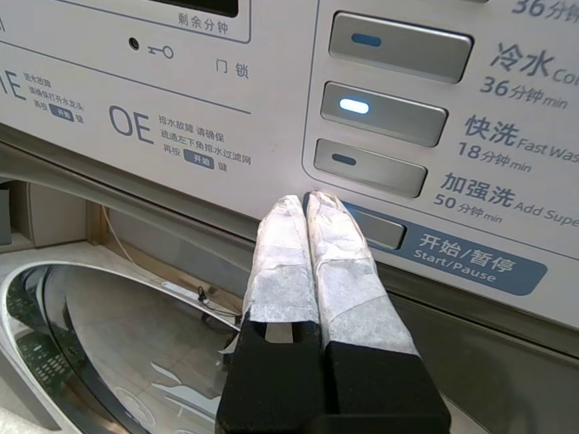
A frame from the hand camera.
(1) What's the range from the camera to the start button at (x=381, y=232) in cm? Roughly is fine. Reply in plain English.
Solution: The depth is 13 centimetres.
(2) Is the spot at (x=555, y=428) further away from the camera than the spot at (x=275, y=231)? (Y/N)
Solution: Y
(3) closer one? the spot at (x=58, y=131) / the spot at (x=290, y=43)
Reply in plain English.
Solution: The spot at (x=290, y=43).
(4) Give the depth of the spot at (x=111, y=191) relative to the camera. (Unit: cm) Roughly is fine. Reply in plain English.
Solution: Around 18 centimetres.
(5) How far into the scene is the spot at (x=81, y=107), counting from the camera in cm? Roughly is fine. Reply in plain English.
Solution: Approximately 15 centimetres.
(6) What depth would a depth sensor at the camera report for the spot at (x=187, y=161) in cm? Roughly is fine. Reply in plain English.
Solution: The spot at (x=187, y=161) sits about 14 centimetres away.
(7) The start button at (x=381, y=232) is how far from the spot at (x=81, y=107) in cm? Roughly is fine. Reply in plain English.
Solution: It's about 11 centimetres.
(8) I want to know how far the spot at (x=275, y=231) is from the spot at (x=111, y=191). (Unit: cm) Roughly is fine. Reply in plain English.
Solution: I'd say 10 centimetres.
